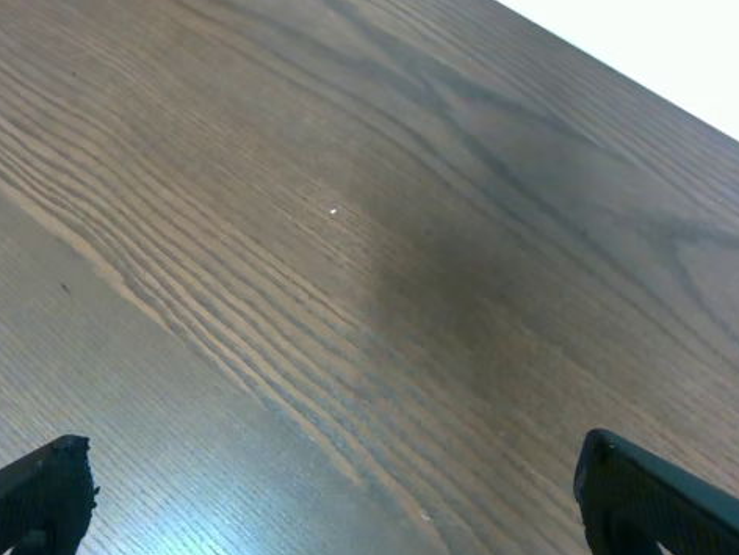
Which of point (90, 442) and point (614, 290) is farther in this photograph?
point (614, 290)

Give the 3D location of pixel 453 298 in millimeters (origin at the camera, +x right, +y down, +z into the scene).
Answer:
(54, 14, 339)

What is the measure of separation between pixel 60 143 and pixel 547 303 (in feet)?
1.168

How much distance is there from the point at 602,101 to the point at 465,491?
0.295 meters

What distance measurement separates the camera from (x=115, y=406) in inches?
11.84

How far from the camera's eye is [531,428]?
320 millimetres

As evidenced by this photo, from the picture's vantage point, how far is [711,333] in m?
0.349

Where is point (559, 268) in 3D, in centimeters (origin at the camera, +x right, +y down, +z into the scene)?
(12.6, -0.6, 35.2)

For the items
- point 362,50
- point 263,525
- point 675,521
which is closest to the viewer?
point 675,521

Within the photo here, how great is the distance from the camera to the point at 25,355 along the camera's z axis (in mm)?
304

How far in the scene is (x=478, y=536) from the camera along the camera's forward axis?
0.984 feet

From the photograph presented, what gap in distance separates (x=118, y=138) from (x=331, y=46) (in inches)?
6.81

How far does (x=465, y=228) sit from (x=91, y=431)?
27.4 centimetres

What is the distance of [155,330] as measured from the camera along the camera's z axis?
1.035 ft

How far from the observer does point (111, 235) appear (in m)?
0.330

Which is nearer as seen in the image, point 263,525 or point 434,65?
point 263,525

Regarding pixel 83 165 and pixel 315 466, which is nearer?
pixel 315 466

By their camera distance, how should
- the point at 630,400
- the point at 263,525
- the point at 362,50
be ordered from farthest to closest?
the point at 362,50
the point at 630,400
the point at 263,525

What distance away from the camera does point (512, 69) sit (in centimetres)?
39.3

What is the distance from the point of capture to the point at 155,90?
364mm

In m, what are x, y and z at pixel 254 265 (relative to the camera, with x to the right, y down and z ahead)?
(-0.077, -0.008, 0.333)

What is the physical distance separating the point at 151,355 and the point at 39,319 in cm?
7.8

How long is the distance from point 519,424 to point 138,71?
364 mm
